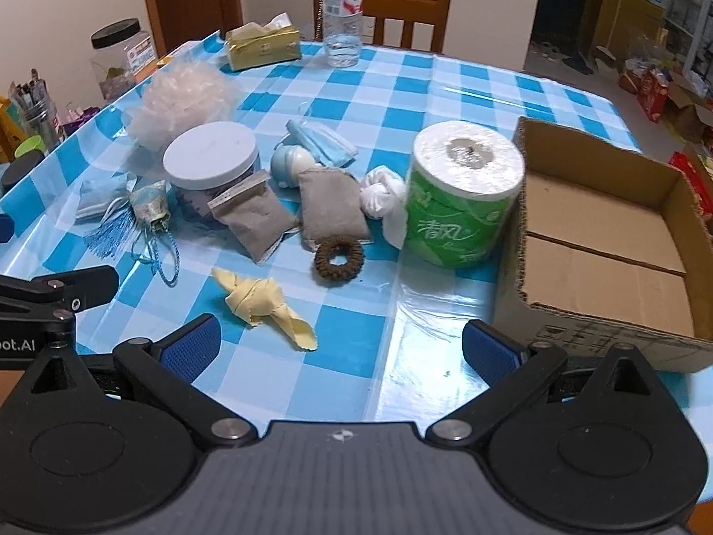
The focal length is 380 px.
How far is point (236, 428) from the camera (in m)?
0.06
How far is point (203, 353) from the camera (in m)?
0.13
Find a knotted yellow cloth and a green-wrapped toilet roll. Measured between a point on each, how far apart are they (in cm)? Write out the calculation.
Knotted yellow cloth: pixel (260, 298), depth ≈ 29.0 cm
Green-wrapped toilet roll: pixel (461, 200), depth ≈ 27.2 cm
Gap in the image plane ≈ 17.2 cm
Depth gap = 29.0 - 27.2 = 1.8 cm
Total distance = √(gap in the image plane² + depth gap²) = √(17.2² + 1.8²) = 17.3 cm
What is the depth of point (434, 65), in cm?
63.0
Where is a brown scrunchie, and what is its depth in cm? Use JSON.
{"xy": [338, 261], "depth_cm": 34.1}
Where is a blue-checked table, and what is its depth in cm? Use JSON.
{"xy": [456, 99], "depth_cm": 54.4}
